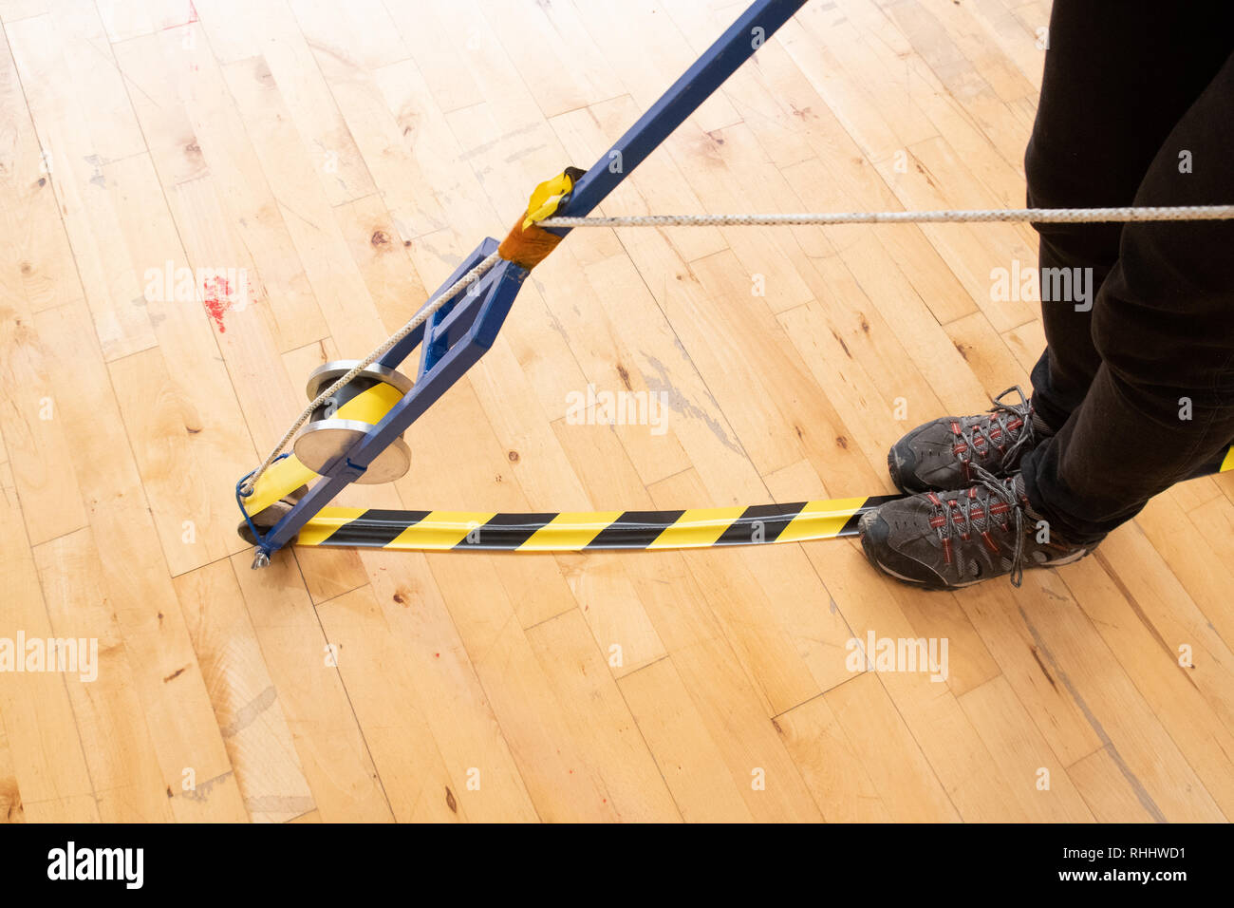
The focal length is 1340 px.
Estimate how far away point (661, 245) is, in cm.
189.8
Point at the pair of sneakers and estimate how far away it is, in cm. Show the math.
Position in the image: (963, 501)
Edges: (897, 578), (1040, 420)
Size in pixels = sqrt((1040 - 897)**2 + (578 - 420)**2) = 213 px
Physical size ~ 26.2 cm
Depth = focal length * physical size / size in pixels = 1340 * 26.2 / 213 = 164.8 cm
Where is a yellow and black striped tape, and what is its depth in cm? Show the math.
Position in the image: (583, 525)
Edges: (296, 540), (893, 496)
Size in pixels = sqrt((893 - 296)**2 + (540 - 496)**2) = 599 px
Physical size ~ 75.5 cm
Depth = focal length * physical size / size in pixels = 1340 * 75.5 / 599 = 168.9 cm
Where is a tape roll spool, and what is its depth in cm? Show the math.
Position in the image: (352, 420)
Edges: (350, 360), (356, 481)
Size in pixels = sqrt((356 - 350)**2 + (481 - 360)**2) = 121 px
Physical size ~ 13.4 cm
Depth = focal length * physical size / size in pixels = 1340 * 13.4 / 121 = 148.4 cm
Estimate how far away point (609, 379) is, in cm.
179.2
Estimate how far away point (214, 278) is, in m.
1.832
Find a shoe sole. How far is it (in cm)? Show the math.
Position in the image: (966, 583)
Edges: (877, 568), (1090, 554)
Size in pixels = sqrt((1090 - 877)**2 + (568 - 554)**2) = 213 px
Physical size ~ 26.2 cm
Depth = focal length * physical size / size in pixels = 1340 * 26.2 / 213 = 164.8 cm
